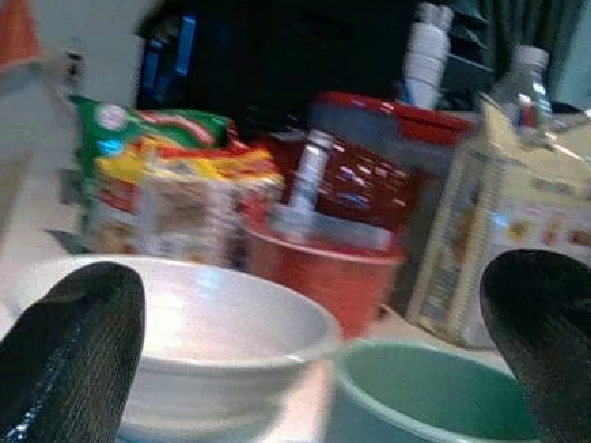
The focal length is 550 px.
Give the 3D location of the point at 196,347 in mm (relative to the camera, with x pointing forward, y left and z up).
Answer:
(332, 62, -78)

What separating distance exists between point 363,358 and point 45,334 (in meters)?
0.17

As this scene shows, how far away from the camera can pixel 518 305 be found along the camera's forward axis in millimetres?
89

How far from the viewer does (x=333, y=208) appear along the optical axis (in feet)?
1.72

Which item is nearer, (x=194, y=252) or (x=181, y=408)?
(x=181, y=408)

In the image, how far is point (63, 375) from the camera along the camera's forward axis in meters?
0.06

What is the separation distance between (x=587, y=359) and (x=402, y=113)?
0.55m

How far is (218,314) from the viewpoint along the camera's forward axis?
0.35 meters

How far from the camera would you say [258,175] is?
499 millimetres

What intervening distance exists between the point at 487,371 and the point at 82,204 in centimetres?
43.3

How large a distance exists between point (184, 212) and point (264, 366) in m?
0.24

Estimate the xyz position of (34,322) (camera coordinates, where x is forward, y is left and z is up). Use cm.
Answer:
(7.1, 3.5, -1.3)

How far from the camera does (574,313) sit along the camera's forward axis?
7.6cm

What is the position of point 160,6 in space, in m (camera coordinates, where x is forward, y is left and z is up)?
(0.639, 0.157, 0.250)

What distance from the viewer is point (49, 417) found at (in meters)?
0.06

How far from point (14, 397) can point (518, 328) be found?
75 mm

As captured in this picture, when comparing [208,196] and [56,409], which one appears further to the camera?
[208,196]

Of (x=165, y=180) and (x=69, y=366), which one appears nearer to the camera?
(x=69, y=366)

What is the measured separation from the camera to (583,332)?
73 mm

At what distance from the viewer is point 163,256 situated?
43.9cm

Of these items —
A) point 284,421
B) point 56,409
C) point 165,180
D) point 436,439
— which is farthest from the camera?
point 165,180

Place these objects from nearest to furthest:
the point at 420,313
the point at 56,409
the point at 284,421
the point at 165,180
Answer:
the point at 56,409 → the point at 284,421 → the point at 165,180 → the point at 420,313

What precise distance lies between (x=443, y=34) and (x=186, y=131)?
1.212 feet
